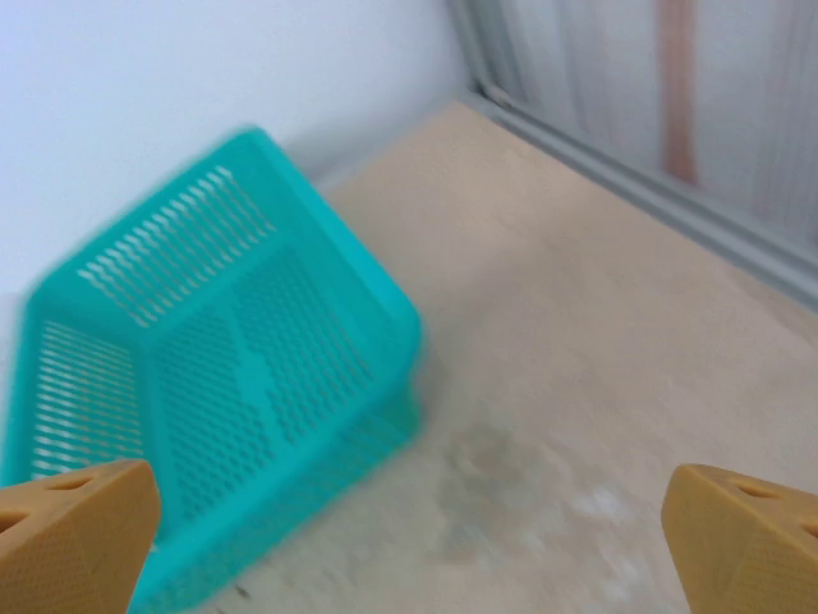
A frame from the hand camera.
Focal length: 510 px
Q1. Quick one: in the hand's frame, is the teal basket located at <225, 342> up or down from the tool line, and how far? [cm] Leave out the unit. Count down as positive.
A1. 16.2

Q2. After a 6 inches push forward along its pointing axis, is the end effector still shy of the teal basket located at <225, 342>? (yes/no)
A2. yes

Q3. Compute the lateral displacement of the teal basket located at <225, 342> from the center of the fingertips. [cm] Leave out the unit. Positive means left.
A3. 16.7

